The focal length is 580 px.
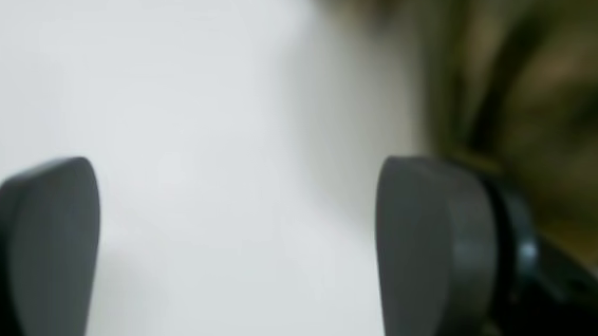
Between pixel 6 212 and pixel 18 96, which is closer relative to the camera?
pixel 6 212

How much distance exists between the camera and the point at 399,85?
20.8 cm

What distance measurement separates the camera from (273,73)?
0.221 m

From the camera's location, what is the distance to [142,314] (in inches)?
9.04

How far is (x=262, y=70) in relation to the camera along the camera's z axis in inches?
8.78

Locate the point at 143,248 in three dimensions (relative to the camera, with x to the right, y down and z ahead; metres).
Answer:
(-0.065, 0.034, 0.232)

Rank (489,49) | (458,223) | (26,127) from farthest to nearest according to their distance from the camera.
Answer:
(26,127), (489,49), (458,223)

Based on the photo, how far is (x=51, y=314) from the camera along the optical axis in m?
0.089

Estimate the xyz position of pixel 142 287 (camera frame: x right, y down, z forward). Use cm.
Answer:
(-6.5, 5.0, 23.1)

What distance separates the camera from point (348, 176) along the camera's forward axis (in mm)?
209

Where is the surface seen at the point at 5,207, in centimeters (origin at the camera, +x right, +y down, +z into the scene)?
(-4.3, 0.6, 8.1)

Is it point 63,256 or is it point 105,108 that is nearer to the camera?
point 63,256

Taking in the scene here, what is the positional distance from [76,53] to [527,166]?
0.617 ft

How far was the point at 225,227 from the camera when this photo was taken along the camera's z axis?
0.221m

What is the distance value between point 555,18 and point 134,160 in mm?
160

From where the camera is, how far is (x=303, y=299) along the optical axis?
209 millimetres

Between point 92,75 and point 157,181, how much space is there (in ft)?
0.188

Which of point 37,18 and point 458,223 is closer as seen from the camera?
point 458,223

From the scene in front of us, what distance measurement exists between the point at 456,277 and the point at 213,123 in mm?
162

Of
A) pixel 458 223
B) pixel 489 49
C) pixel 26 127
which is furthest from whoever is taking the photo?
pixel 26 127

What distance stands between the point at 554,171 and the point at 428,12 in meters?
0.068

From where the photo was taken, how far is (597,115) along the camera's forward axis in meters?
0.175

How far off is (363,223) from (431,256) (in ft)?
0.393
